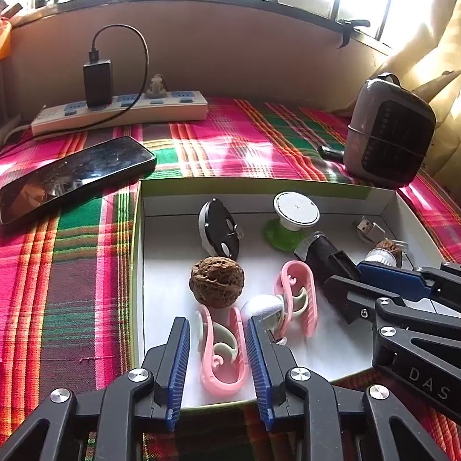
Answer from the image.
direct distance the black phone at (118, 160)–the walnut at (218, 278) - 16.9 cm.
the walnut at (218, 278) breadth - 3.1 cm.
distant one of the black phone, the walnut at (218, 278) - The black phone.
